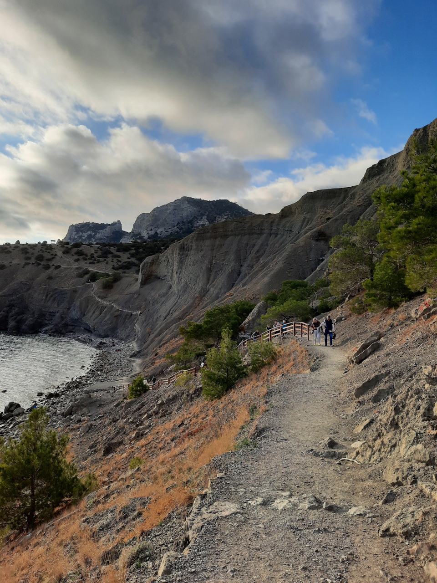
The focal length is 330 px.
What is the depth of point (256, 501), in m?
5.648
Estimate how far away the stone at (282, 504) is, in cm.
549.2
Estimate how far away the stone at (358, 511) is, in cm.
503.5
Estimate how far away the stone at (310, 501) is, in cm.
537.9
